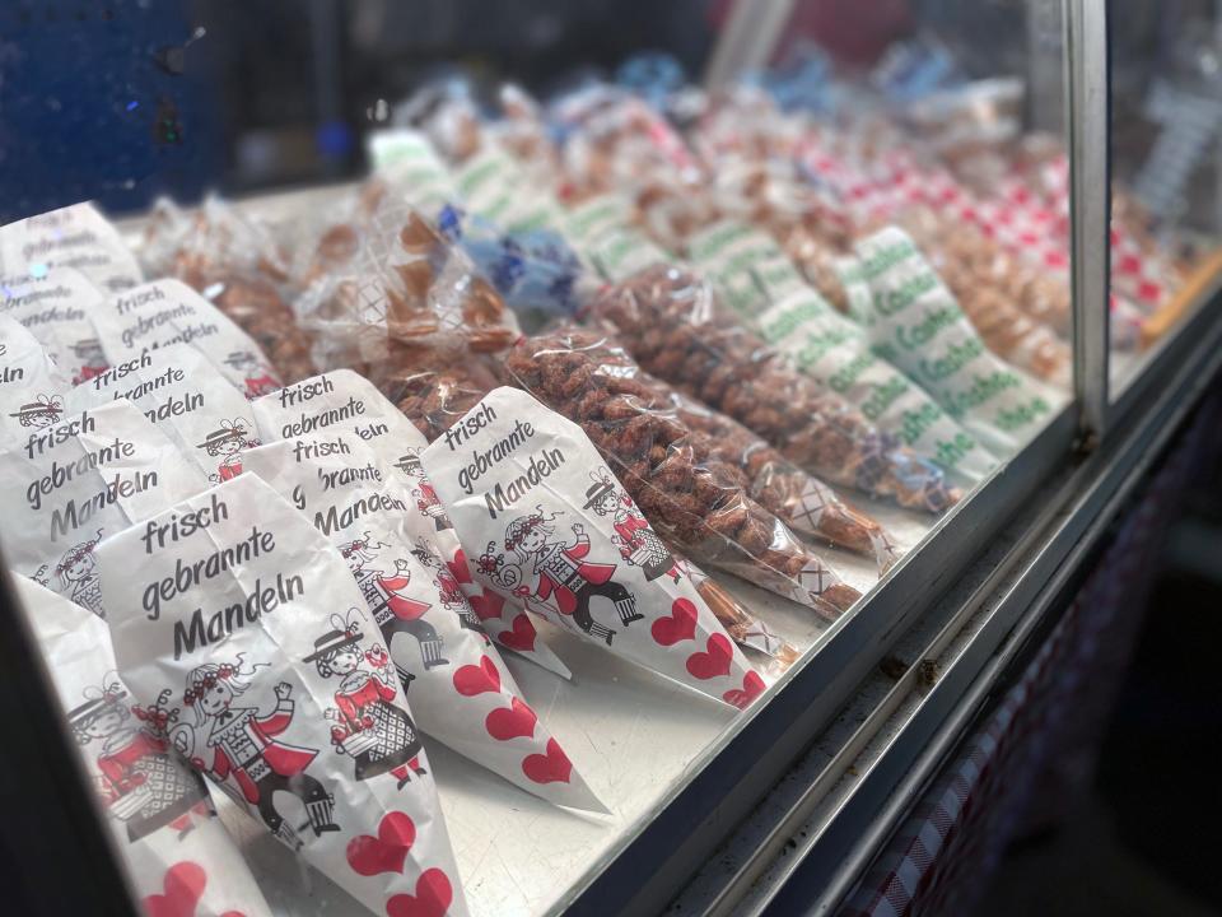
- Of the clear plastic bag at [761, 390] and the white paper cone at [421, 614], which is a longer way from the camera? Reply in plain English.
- Probably the clear plastic bag.
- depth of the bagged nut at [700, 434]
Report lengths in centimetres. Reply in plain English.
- The depth is 62.7 centimeters.
